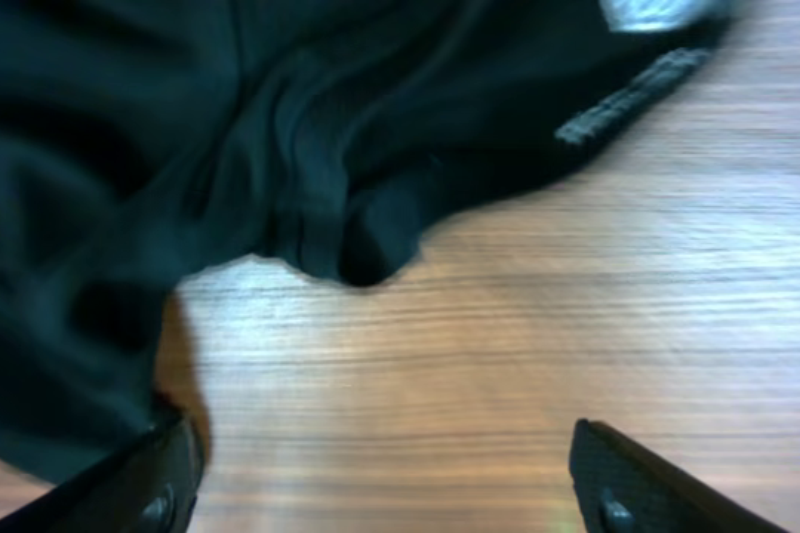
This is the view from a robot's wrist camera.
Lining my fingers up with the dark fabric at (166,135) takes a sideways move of 2.7 in left.
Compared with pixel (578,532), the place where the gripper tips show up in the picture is higher.
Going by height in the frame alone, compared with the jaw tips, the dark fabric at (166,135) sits higher.
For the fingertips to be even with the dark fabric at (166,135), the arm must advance 3.0 in.
